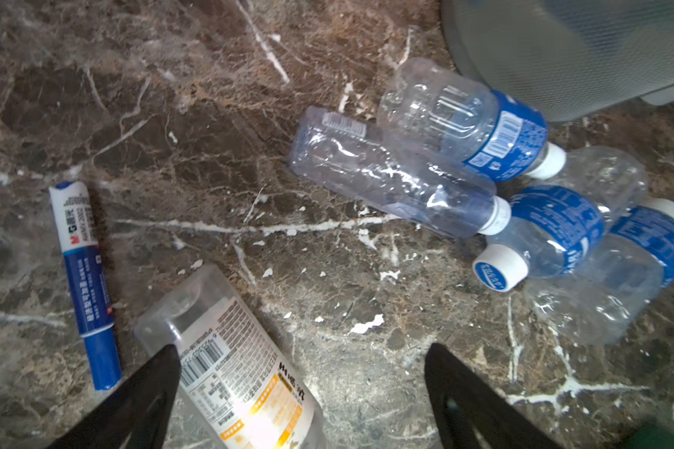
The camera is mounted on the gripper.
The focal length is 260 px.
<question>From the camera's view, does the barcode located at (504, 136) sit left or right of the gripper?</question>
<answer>right</answer>
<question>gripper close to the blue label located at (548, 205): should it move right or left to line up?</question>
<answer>right</answer>
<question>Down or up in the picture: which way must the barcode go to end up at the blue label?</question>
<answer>down</answer>
